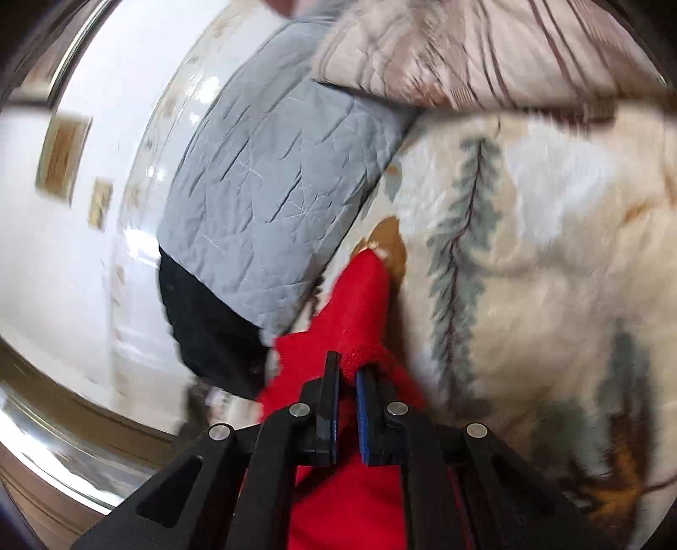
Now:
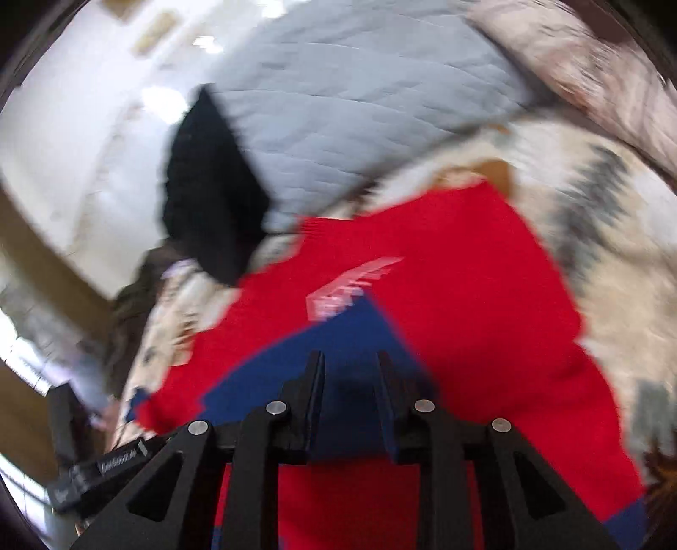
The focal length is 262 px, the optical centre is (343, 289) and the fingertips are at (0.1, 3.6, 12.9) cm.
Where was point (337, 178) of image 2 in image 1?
[287, 292]
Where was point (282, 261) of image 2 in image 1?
[278, 374]
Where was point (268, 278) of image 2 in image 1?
[274, 387]
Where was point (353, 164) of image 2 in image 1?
[293, 276]
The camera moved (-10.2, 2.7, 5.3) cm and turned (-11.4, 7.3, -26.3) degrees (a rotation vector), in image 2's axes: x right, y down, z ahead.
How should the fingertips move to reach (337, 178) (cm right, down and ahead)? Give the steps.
Same point in image 1: (287, 292)
Lens distortion: small
Corrected for the turn = (287, 292) rotated by (11.4, -7.3, 26.3) degrees = (267, 205)
Disparity in x = 267 - 337 = -70 px
Pixels from centre = 267 - 343 = -76 px
Depth = (focal length · move right - pixels from centre · move ahead) / disparity = (262 · (-10.2) - (-76) · 5.3) / (-70) = (-2672.4 - (-402.8)) / (-70) = -2269.6 / (-70) = 32.4 cm
Right of the camera ≈ -0.9 cm
Down from the camera ≈ -14.8 cm
Offset = (right, down, depth) - fingertips = (-0.9, -14.8, 32.4) - (0.1, 3.6, 12.9) = (-1.0, -18.4, 19.5) cm
Between the fingers? no
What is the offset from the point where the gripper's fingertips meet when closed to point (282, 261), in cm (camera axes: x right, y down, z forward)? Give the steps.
Same point in image 1: (278, 374)
Lens distortion: too large to triangulate
Estimated depth ≈ 29.8 cm
Right of the camera ≈ -7.1 cm
Down from the camera ≈ -3.3 cm
Offset = (right, down, depth) - fingertips = (-7.1, -3.3, 29.8) - (0.1, 3.6, 12.9) = (-7.2, -6.9, 16.9) cm
Between the fingers? no
